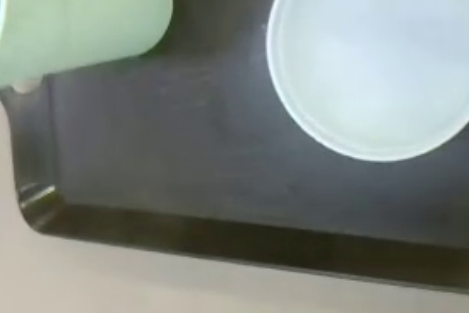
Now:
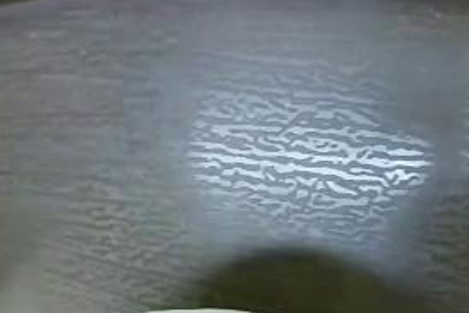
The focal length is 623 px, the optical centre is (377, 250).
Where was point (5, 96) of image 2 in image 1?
out of view
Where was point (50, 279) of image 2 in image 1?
out of view
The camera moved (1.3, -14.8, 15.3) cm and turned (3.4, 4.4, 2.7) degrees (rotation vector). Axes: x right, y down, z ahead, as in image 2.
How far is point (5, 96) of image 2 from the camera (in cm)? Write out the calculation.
In image 1: out of view, so can't triangulate
Estimated depth ≈ 17.1 cm
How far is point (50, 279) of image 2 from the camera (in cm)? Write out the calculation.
In image 1: out of view, so can't triangulate
Estimated depth ≈ 18.6 cm
